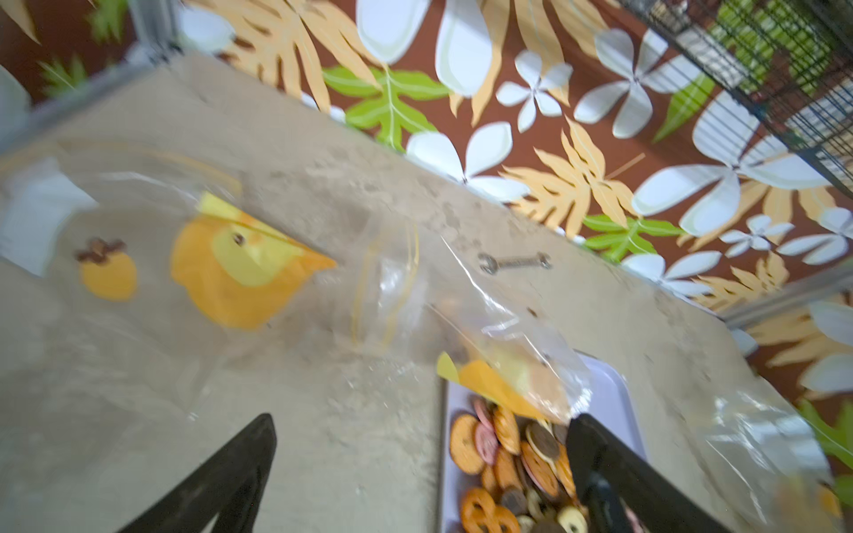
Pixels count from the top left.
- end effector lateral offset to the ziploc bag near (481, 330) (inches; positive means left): -1.8
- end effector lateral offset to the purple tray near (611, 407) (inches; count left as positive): -9.4
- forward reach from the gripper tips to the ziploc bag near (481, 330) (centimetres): 12.6
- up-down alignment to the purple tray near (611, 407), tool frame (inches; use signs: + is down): 9.4
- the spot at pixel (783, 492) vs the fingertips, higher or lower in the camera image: lower
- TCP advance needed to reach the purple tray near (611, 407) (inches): 7.9
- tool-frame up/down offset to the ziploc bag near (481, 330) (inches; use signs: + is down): 2.4
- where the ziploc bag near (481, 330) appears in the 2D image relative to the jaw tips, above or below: above
